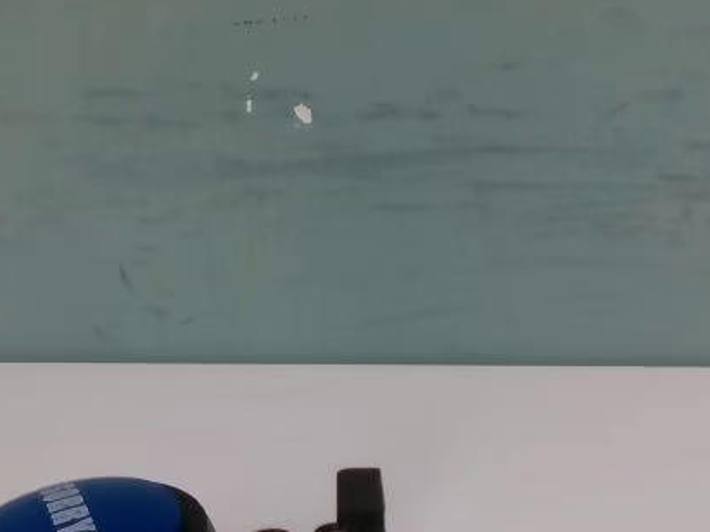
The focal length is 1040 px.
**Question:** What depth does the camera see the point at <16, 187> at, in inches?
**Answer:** 21.1 inches.

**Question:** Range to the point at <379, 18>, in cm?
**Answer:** 46.8 centimetres.

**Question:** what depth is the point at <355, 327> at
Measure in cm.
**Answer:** 51.3 centimetres.

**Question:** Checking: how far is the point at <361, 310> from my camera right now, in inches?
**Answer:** 20.0 inches.

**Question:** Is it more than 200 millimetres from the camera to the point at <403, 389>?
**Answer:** Yep.

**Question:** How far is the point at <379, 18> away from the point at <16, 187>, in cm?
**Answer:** 20.8 centimetres.

